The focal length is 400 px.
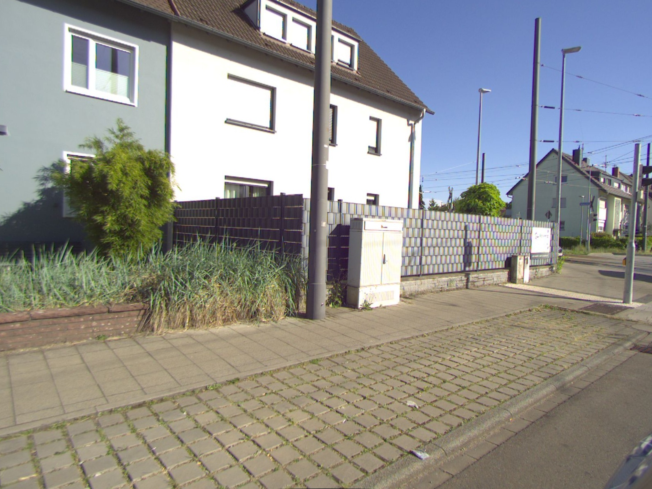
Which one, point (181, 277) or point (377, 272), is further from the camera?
point (377, 272)

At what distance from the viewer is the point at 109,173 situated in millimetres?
7683

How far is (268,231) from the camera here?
25.1 feet

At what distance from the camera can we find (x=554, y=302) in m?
8.80

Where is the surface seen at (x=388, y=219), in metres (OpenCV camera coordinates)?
(1.16, -0.45, 7.47)

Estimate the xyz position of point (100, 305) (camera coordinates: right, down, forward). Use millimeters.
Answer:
(-2775, 716, 5008)

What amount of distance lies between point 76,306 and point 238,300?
6.49ft

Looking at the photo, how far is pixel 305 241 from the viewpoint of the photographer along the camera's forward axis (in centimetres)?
685

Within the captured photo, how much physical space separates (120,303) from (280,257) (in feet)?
7.89

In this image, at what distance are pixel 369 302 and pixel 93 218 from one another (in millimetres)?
5914

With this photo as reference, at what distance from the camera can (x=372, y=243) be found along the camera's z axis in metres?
7.20

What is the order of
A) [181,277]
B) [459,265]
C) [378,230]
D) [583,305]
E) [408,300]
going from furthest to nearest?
[459,265] → [583,305] → [408,300] → [378,230] → [181,277]

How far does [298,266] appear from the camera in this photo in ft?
22.3

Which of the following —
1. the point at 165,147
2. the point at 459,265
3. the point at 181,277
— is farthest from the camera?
the point at 165,147

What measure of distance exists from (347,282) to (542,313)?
12.3ft

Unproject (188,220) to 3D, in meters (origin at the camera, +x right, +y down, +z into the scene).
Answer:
(-3.54, -0.59, 10.40)

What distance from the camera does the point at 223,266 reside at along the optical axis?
5.80m

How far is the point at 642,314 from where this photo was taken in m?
7.74

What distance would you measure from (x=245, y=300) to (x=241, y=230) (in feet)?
9.37

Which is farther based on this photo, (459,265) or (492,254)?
(492,254)

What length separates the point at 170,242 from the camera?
11154mm

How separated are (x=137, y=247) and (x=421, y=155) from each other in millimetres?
13083

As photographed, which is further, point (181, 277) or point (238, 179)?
point (238, 179)
